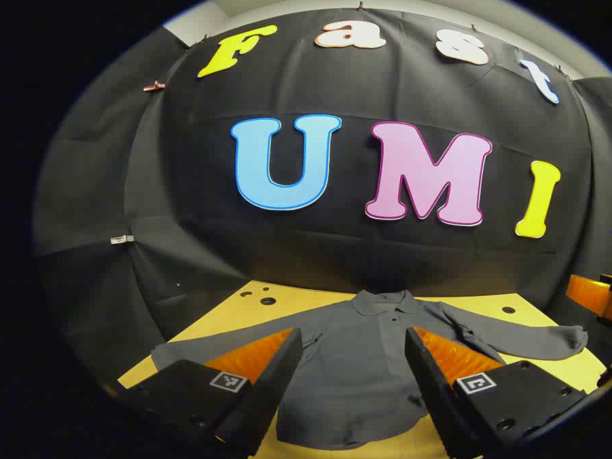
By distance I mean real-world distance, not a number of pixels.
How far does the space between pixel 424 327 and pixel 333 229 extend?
410 millimetres

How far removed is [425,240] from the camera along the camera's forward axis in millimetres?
546

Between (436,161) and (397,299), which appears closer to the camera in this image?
(436,161)

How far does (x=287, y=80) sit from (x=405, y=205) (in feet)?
1.833

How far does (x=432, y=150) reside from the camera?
0.462 metres

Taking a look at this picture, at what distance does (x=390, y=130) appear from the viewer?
47.9cm

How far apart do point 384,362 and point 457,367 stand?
38.1 cm

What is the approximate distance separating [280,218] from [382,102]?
47.6cm

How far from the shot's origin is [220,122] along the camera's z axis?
0.608m

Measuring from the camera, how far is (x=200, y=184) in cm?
69.1

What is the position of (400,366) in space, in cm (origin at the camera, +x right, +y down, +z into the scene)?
(17.7, 32.8, 33.7)

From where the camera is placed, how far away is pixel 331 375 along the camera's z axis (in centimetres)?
33.7

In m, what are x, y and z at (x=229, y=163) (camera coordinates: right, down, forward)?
(-0.253, -0.231, 0.638)

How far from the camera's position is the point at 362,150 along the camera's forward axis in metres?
0.522

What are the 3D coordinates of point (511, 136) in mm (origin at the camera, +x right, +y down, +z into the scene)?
(556, -319, 353)

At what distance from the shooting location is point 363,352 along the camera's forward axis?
15.90 inches

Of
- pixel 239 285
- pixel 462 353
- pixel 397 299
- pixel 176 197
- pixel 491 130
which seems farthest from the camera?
pixel 239 285

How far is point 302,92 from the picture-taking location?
51.7 centimetres

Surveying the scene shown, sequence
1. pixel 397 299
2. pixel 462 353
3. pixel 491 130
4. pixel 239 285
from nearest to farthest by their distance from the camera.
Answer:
pixel 462 353 < pixel 491 130 < pixel 397 299 < pixel 239 285

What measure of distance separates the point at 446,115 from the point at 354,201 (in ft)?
1.270

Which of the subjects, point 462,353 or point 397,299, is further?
point 397,299

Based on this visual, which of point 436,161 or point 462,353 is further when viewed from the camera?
point 436,161

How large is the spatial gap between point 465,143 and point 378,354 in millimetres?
649
